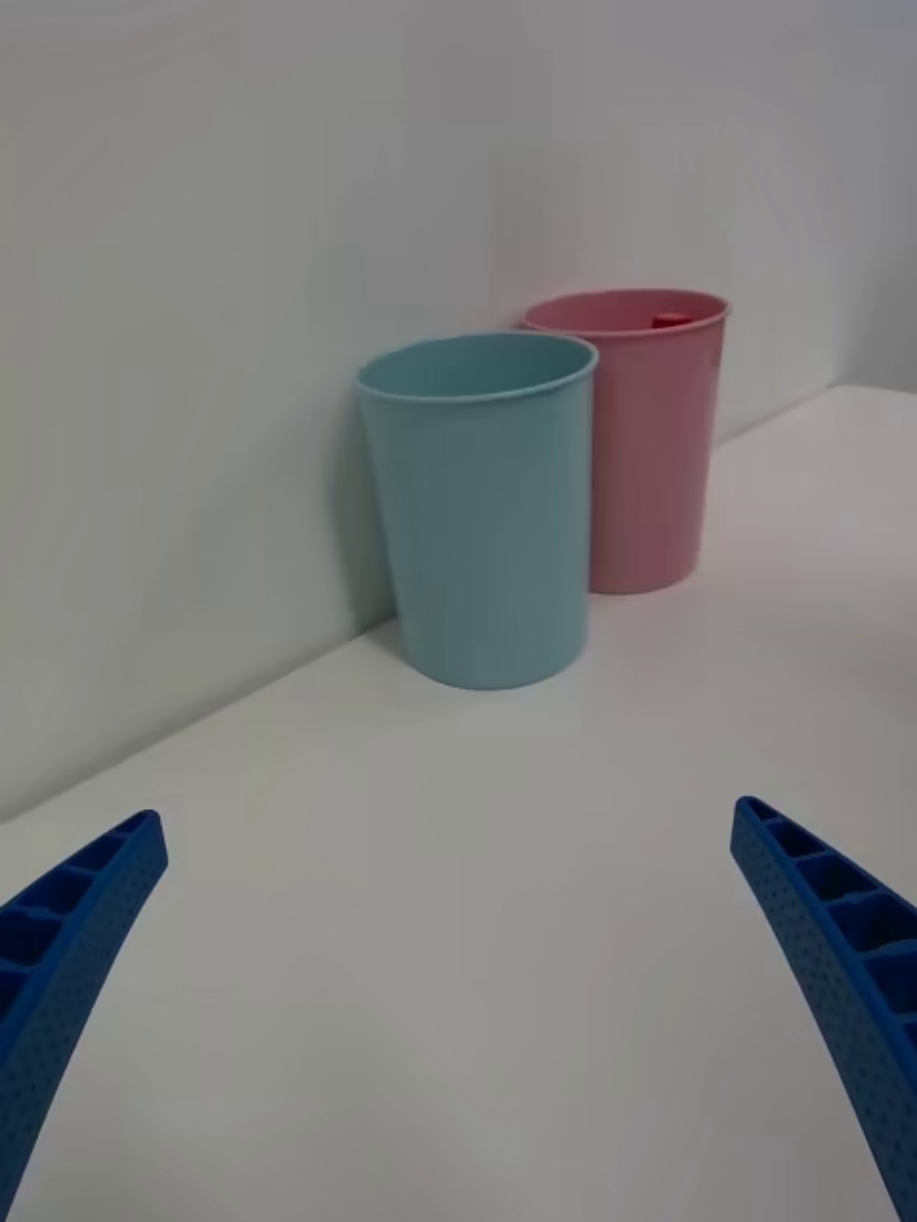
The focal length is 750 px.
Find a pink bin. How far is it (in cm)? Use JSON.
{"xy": [658, 375], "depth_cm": 54.4}
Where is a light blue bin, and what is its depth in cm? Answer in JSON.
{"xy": [482, 478], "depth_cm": 46.6}
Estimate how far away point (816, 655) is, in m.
0.552
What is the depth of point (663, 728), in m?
0.506
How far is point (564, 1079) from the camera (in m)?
0.316
